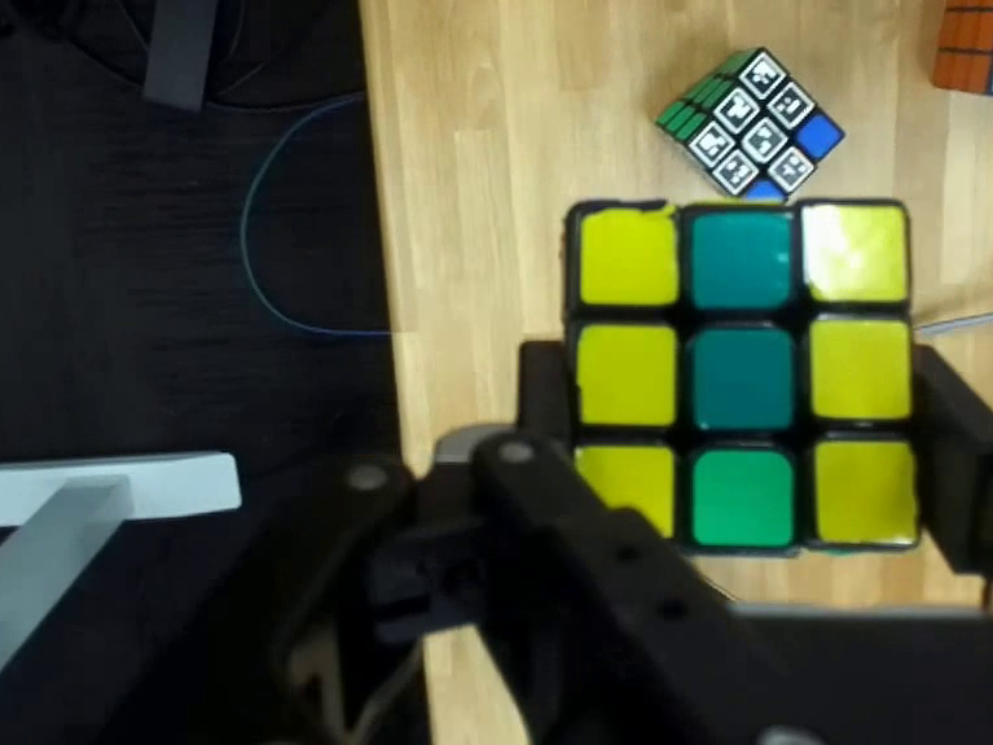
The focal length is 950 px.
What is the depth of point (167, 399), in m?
1.300
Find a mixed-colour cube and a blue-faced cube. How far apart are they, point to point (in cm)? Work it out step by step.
Mixed-colour cube: pixel (736, 299), depth ≈ 15.1 cm
Blue-faced cube: pixel (747, 121), depth ≈ 41.7 cm
Difference across the image ≈ 9.2 cm
Depth difference = 41.7 - 15.1 = 26.6 cm
Total distance = √(difference across the image² + depth difference²) = √(9.2² + 26.6²) = 28.1 cm
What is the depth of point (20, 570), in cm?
97.9
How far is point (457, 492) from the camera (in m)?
0.122
